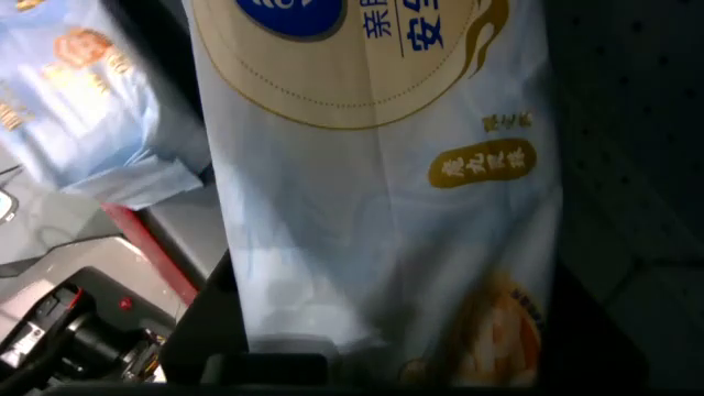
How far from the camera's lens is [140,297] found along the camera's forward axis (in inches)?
33.99

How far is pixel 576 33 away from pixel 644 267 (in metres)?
0.203

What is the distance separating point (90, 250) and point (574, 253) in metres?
0.977

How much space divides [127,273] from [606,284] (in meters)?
0.938

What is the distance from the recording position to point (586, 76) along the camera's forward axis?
0.248m

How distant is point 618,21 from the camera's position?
0.704 ft

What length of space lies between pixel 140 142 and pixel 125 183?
25 millimetres

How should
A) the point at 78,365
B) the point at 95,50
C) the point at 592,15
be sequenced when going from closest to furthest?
1. the point at 95,50
2. the point at 592,15
3. the point at 78,365

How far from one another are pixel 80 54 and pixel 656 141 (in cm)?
33.7

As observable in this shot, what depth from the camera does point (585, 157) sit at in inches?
11.20

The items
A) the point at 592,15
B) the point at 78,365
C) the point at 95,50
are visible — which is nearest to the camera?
the point at 95,50

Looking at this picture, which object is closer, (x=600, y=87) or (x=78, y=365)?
(x=600, y=87)

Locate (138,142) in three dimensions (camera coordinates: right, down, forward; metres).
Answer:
(-0.097, -0.026, 0.165)

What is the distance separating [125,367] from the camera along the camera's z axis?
846 millimetres

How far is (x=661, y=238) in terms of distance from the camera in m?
0.275

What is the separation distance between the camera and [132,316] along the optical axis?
85.5 centimetres

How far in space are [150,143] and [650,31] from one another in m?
0.277

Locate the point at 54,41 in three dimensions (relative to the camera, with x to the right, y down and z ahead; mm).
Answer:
(-139, -74, 170)

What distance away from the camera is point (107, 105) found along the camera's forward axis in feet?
0.535

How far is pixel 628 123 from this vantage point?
0.245m

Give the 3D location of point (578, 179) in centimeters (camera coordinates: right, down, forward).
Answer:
(19.0, -1.6, 30.0)

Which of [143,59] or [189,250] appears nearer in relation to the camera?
[143,59]
